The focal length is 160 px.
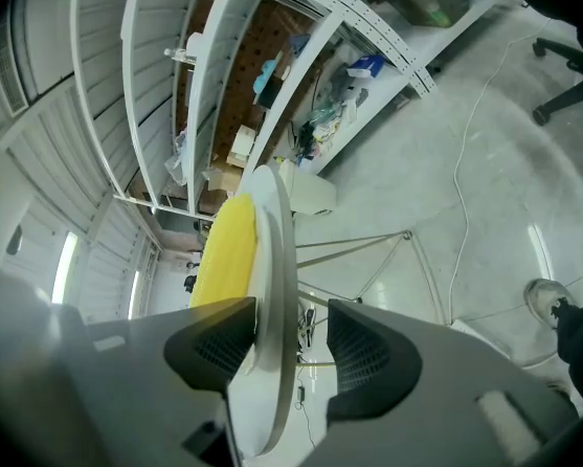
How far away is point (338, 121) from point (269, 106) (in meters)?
0.41

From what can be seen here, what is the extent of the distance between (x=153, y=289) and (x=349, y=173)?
5.85 m

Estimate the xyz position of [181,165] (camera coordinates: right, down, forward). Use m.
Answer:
(-0.862, -0.518, 1.027)

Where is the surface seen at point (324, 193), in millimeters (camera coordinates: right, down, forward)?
(211, -253, 961)

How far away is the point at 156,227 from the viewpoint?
3.15 meters

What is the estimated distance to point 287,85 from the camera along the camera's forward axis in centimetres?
54.9

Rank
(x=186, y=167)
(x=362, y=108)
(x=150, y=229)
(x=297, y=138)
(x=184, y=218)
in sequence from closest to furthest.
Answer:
(x=362, y=108) < (x=186, y=167) < (x=297, y=138) < (x=184, y=218) < (x=150, y=229)

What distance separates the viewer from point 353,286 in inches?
29.45

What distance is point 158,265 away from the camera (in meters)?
4.24

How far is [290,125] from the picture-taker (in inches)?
46.53

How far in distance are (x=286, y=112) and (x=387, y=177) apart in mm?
1017

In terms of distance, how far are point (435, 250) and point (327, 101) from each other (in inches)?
39.80

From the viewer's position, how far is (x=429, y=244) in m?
0.47

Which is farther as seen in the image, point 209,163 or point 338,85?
point 209,163

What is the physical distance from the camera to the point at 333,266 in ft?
2.95

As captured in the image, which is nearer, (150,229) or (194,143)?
(194,143)

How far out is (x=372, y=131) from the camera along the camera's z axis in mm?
774

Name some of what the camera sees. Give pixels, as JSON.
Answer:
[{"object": "corn cob", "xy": [225, 256]}, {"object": "plate", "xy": [277, 271]}]
